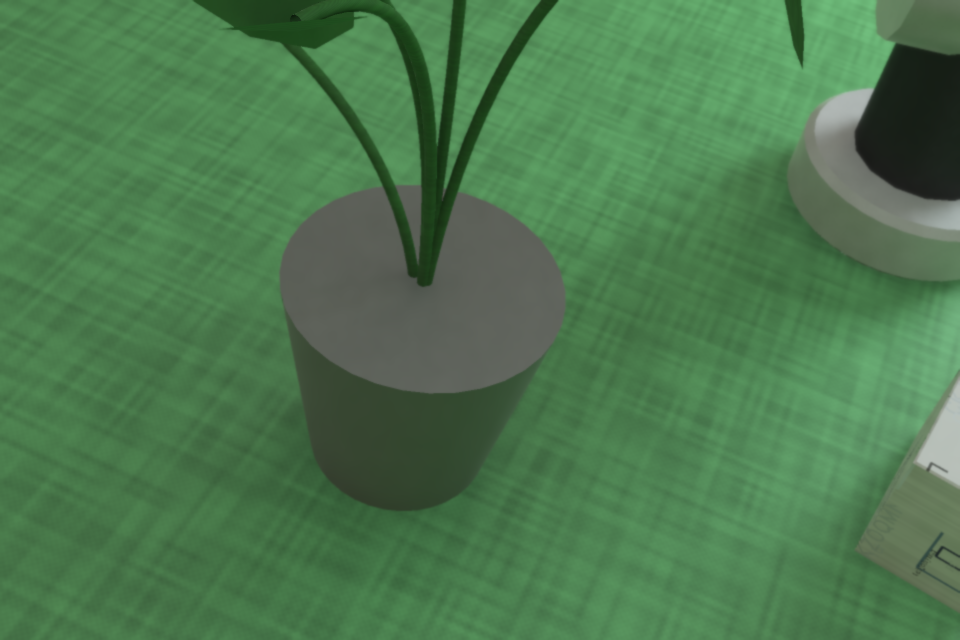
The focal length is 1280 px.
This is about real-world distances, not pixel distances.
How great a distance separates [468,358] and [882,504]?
7.52 inches

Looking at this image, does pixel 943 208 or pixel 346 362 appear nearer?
pixel 346 362

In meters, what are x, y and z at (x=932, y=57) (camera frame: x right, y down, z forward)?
(0.204, -0.118, 0.576)

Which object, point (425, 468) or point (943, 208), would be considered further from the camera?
point (943, 208)

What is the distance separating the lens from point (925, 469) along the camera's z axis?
1.536 ft

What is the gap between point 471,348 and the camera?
43.4 cm

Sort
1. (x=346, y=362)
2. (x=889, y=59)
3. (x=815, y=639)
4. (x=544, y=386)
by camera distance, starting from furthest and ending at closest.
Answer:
(x=889, y=59), (x=544, y=386), (x=815, y=639), (x=346, y=362)

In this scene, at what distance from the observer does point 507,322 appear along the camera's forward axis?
445 mm

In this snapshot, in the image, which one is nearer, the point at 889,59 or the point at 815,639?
the point at 815,639

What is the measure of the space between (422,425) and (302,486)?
8.2 centimetres

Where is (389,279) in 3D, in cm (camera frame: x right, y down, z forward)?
(-3.2, -1.4, 45.0)

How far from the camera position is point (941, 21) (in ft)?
1.780

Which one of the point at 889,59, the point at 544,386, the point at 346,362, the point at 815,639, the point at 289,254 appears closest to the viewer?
the point at 346,362

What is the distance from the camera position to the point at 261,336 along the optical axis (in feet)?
1.786

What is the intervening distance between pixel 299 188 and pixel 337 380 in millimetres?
204

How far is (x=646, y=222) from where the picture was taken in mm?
631

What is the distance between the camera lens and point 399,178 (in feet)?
2.052

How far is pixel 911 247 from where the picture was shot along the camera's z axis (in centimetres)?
61.1

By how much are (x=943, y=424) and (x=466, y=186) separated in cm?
25.6

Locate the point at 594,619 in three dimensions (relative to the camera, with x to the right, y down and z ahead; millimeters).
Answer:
(43, 112, 475)

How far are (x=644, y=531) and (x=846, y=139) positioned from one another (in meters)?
0.252

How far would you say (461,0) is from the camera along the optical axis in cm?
36.3

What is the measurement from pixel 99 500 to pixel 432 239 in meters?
0.165
